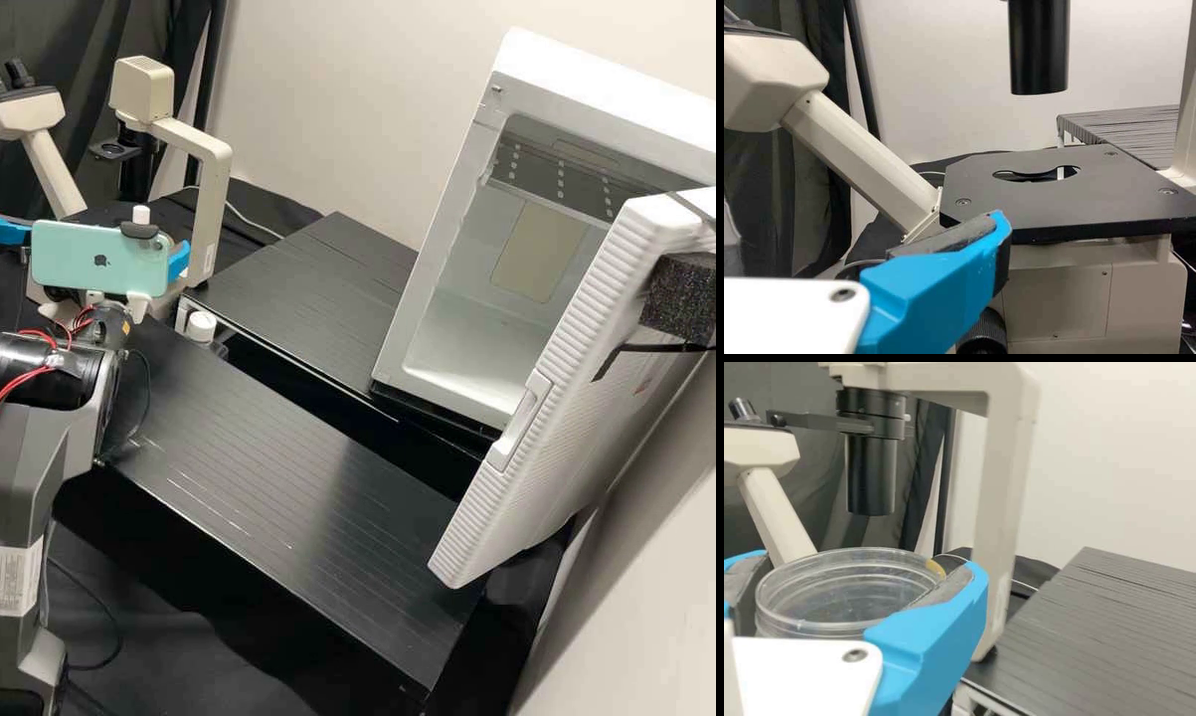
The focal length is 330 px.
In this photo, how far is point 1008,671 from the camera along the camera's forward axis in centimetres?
28.0

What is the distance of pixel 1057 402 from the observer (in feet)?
3.258

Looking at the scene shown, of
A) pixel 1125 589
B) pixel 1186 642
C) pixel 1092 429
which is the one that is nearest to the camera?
pixel 1186 642

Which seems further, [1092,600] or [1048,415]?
[1048,415]

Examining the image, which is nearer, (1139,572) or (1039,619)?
(1039,619)

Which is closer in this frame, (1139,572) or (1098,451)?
(1139,572)

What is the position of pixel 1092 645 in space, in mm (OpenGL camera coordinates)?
(134, -107, -335)

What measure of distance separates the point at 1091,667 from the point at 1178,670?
8.7 centimetres

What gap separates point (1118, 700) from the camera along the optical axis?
0.261 m

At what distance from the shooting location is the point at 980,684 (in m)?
0.261

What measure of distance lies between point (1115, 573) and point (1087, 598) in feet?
0.522

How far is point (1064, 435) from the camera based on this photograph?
1001 mm

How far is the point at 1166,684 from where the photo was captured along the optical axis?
0.287m

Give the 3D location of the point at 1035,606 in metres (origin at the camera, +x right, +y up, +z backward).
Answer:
(0.093, -0.083, -0.407)

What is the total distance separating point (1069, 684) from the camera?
27.3 cm

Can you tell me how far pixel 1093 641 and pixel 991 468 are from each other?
0.223 metres

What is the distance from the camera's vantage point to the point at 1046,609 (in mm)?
402

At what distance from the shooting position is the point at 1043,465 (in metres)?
1.046

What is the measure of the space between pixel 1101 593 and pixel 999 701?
11.40 inches

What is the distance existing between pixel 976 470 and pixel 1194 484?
0.640 m

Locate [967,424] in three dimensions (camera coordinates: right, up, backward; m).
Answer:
(0.028, 0.398, -1.160)

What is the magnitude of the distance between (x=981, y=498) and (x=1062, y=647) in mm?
181

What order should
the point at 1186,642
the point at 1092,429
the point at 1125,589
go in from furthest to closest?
the point at 1092,429, the point at 1125,589, the point at 1186,642
